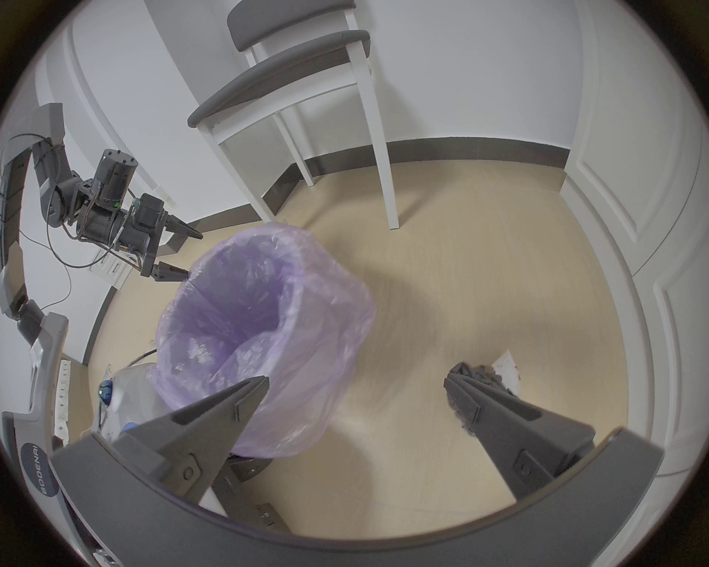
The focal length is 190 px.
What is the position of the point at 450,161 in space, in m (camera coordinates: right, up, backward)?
(0.375, 0.475, -0.620)

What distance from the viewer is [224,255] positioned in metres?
0.233

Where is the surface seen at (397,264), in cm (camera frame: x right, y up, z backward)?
(10.2, 4.4, -43.6)

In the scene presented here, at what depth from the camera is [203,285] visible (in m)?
0.231

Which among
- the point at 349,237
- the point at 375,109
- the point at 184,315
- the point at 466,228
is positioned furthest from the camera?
the point at 349,237

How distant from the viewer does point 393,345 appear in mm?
343

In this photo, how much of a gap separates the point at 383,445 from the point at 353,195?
70.0 centimetres

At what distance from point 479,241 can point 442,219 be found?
11.8cm

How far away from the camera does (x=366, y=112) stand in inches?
10.57

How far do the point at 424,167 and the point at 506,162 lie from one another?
0.345 metres

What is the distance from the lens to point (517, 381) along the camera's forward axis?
9.52 inches

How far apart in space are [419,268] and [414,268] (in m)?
0.011

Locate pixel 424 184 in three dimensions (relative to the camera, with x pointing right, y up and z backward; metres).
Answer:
(0.238, 0.334, -0.576)

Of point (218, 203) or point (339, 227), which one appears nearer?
point (339, 227)

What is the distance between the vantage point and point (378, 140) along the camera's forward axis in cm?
31.0

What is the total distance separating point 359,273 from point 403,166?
0.519 metres

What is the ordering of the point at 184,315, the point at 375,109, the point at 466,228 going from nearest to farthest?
the point at 184,315 < the point at 375,109 < the point at 466,228

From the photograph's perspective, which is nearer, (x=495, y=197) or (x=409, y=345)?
(x=409, y=345)

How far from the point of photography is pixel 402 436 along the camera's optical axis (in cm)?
25.6

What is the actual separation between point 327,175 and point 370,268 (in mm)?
582

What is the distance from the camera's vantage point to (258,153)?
1.960 feet

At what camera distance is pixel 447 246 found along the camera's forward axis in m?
0.425
